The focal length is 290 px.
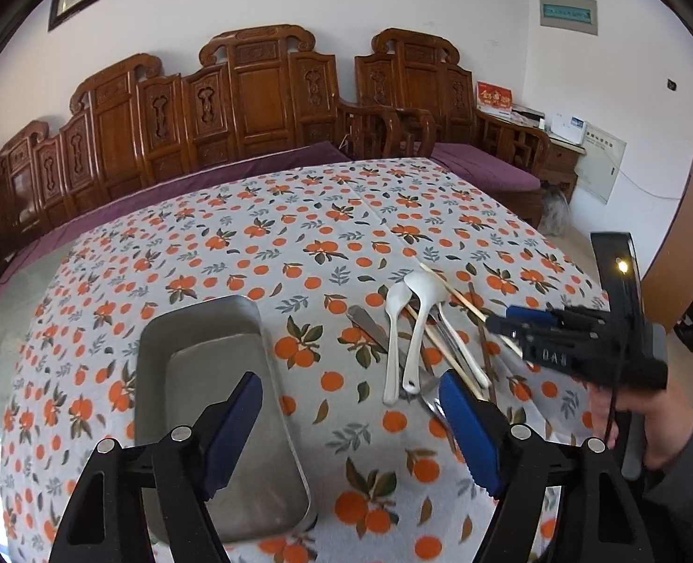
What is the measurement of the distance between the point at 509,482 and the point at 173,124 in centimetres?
143.2

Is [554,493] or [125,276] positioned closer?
[554,493]

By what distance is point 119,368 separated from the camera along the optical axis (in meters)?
0.245

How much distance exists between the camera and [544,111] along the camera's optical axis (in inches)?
52.25

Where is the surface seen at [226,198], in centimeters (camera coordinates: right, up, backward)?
(-25.4, 17.8, -55.7)

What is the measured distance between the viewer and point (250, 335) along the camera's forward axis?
0.284 m

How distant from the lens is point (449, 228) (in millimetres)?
456

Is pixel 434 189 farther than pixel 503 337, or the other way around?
pixel 434 189

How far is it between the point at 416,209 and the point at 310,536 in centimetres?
50.2

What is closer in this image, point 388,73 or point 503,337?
point 503,337

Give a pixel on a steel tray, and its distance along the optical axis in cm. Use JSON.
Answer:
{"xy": [198, 380], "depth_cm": 24.2}

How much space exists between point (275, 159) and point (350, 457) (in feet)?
3.674

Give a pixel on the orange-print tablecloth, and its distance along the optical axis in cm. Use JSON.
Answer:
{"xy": [334, 244], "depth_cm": 41.5}

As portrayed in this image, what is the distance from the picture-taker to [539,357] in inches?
6.66

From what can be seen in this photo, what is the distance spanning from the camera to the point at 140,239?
456 millimetres

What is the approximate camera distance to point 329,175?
62.7cm

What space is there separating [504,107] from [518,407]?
6.022 feet

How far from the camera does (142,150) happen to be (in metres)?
0.955

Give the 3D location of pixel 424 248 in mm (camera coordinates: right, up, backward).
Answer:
(113, 49, -409)
